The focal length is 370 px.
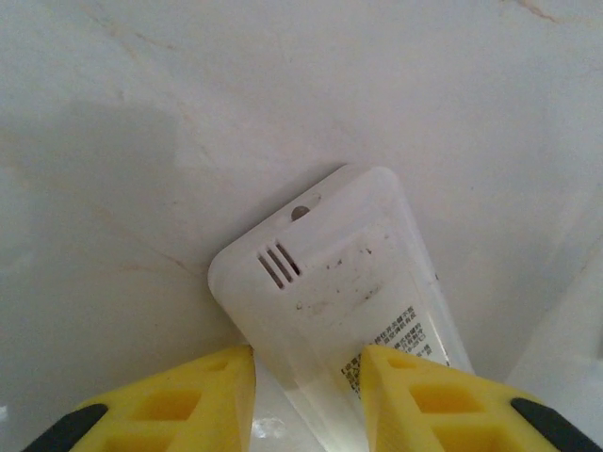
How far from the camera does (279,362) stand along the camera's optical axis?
0.09m

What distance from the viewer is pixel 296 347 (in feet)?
0.28

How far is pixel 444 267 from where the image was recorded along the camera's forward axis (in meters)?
0.13

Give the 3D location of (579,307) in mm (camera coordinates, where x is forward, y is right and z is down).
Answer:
(175, 133, 39)

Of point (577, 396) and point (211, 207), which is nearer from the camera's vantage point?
point (211, 207)

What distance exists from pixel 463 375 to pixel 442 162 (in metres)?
0.07

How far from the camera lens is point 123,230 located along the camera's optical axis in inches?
3.14

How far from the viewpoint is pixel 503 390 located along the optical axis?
0.218 ft

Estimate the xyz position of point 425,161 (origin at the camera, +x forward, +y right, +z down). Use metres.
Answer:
(0.116, 0.039, -0.020)

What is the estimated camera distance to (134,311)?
3.29 inches

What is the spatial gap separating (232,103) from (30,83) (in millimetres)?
39

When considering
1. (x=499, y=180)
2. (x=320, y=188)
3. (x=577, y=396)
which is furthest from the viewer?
(x=577, y=396)

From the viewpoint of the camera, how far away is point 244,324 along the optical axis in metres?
0.08

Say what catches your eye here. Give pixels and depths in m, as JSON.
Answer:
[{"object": "remote control", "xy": [330, 282], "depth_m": 0.085}]

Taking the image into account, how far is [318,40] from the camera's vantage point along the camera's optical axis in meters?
0.09

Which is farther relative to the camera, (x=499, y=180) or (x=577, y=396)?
(x=577, y=396)

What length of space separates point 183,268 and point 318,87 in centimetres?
5.7

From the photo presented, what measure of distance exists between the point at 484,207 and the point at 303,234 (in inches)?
3.22
